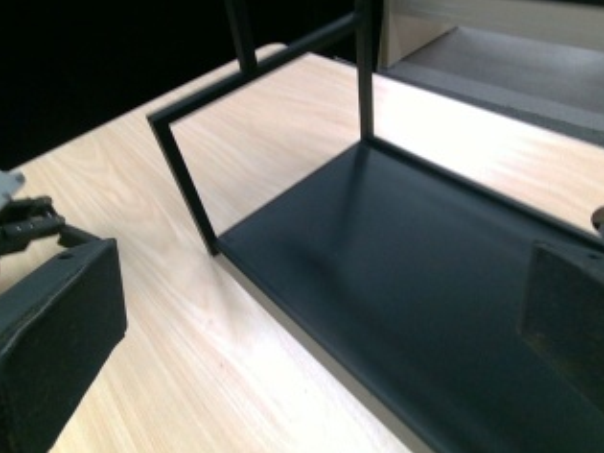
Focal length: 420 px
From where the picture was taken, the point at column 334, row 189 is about 38.1 centimetres away.
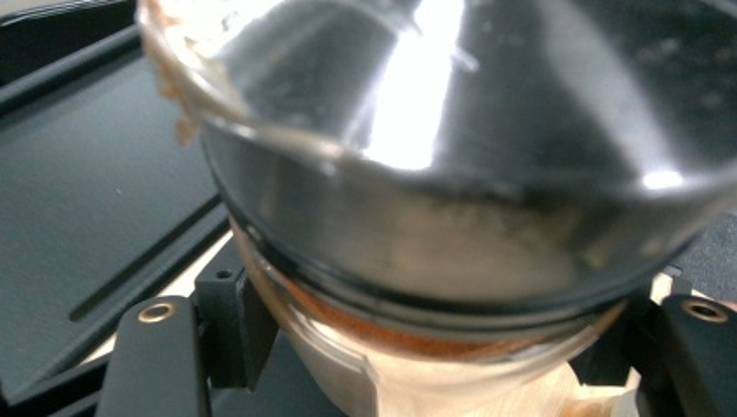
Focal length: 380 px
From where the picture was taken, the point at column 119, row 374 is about 5.5 centimetres away.
